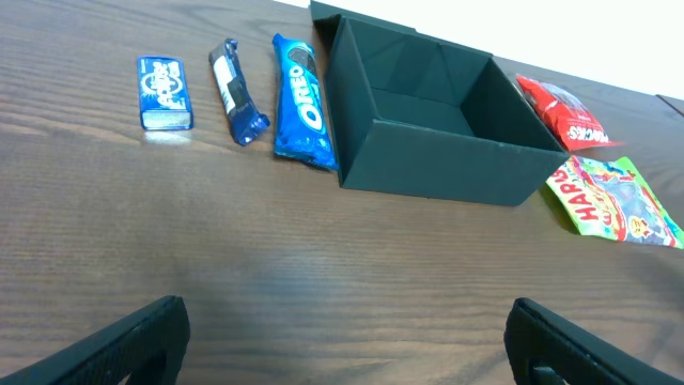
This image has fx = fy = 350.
Operator: Toward the dark blue mint box at (x=165, y=96), does the candy bag at (x=611, y=203) need to move up or down in the image?
Robot: Up.
Operator: Horizontally in the image, which side of the gripper is the dark blue mint box at (x=165, y=96) on?
Robot: Left.
Operator: is the claw on the left of the candy bag at (x=611, y=203)?
Robot: Yes.
Operator: Along the gripper's pointing axis, does a displacement of 10 cm leave the fingertips short of the plane level with the candy bag at (x=611, y=203)?
Robot: Yes.
